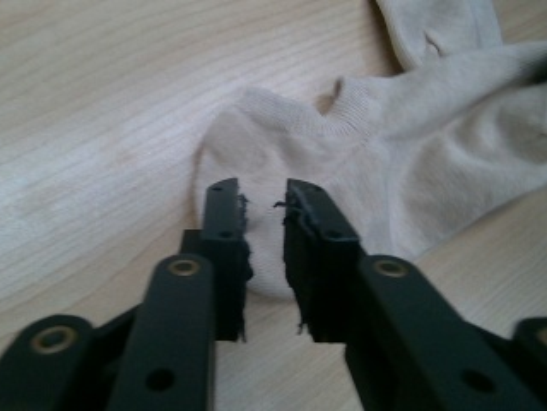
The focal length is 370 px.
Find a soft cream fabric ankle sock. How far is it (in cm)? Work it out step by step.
Location: (438, 141)
Edges: (364, 79), (420, 252)
Size in the image = √((420 − 364)² + (252 − 79)²) = 182 px
Actual size ≈ 7.7 cm
Depth = focal length × actual size / size in the image = 370 × 7.7 / 182 = 15.7 cm
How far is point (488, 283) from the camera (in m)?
0.16
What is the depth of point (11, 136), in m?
0.12
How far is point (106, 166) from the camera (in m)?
0.13
